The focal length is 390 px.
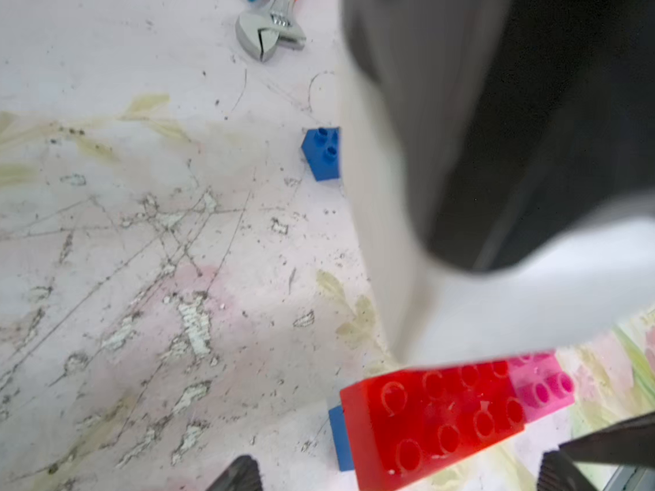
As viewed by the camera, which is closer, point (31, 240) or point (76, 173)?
point (31, 240)

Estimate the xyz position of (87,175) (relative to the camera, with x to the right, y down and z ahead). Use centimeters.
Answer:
(-13.0, -3.6, 24.8)

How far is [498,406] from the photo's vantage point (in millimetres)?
133

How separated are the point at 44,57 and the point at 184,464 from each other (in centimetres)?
23.8

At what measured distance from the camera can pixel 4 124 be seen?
246 millimetres

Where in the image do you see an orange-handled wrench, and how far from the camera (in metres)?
(278, 19), 0.351 metres

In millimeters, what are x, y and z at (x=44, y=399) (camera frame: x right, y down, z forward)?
(-121, 64, 197)

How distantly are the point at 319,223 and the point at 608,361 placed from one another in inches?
11.95

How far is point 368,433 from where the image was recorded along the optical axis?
0.120 m

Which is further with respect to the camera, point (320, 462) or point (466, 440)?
point (320, 462)

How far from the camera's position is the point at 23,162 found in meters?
0.240

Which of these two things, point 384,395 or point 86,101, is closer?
point 384,395

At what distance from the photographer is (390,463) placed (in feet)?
0.372

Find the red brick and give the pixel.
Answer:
[430, 425]

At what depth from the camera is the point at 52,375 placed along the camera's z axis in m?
0.201

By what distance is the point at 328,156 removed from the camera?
29.0 centimetres

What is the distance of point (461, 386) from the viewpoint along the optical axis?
0.439 ft

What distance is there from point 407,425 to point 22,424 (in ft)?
0.551

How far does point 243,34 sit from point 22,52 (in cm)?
13.8
